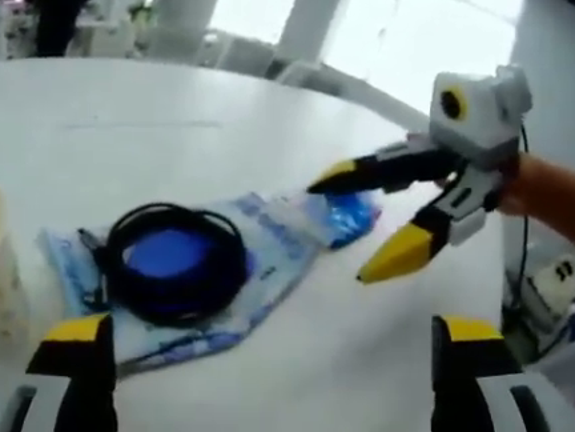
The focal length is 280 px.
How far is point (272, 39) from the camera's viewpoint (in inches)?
116.83

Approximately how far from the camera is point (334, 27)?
2.426 meters

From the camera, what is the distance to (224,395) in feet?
0.459

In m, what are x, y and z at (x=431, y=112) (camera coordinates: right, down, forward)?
(0.124, -0.085, 0.206)

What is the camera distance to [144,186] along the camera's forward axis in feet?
0.877

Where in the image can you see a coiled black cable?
(173, 262)

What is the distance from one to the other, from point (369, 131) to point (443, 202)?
3.128 feet

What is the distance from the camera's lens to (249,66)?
93.31 inches

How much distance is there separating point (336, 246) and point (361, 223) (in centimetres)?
5.7

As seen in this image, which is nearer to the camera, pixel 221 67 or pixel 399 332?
pixel 399 332

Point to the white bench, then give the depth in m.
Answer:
(341,422), 0.147 m

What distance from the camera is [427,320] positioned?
0.261 metres

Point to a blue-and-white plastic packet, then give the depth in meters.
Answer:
(280,238), 0.266 meters

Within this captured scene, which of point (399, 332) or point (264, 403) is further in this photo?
point (399, 332)

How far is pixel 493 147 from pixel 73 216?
340mm

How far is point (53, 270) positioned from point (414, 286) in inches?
14.01

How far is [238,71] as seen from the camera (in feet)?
7.759

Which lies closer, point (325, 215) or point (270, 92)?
point (325, 215)

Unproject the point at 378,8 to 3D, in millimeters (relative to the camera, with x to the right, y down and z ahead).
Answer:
(920, -1971, 2081)

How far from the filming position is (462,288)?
1.113ft
